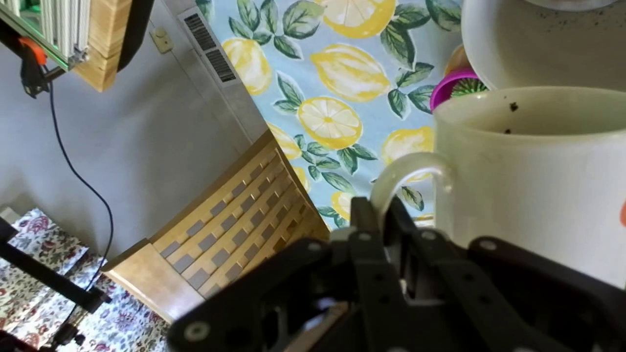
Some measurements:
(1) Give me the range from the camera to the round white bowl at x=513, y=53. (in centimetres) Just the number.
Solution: 25.5
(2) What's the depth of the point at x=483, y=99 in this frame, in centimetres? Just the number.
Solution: 18.6
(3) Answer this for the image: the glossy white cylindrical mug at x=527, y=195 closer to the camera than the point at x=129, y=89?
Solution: Yes
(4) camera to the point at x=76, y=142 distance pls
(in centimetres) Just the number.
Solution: 115.4
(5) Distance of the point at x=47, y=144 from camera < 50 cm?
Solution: No
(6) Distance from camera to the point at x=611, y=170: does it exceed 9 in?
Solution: No
